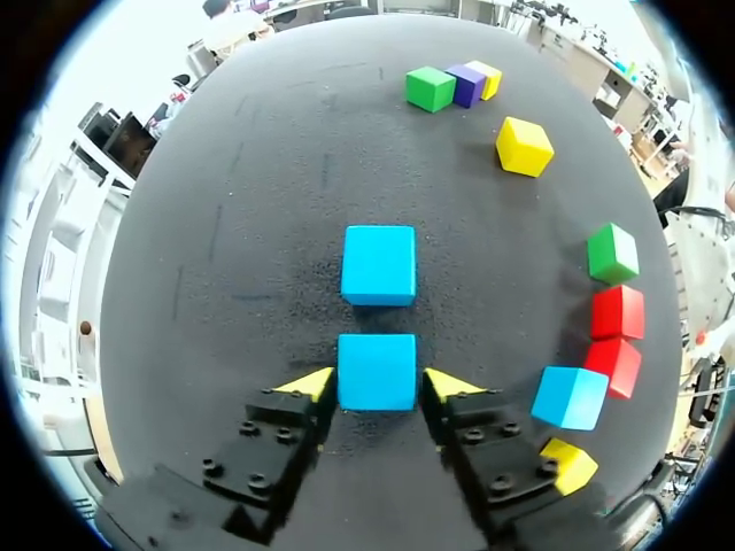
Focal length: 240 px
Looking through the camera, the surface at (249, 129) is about 0.175 m away.
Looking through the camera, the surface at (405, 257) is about 0.100 m away.
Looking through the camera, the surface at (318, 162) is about 0.154 m away.
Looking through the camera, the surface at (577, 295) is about 0.119 m away.
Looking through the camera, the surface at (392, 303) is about 0.116 m away.
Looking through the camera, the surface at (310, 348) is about 0.121 m away.
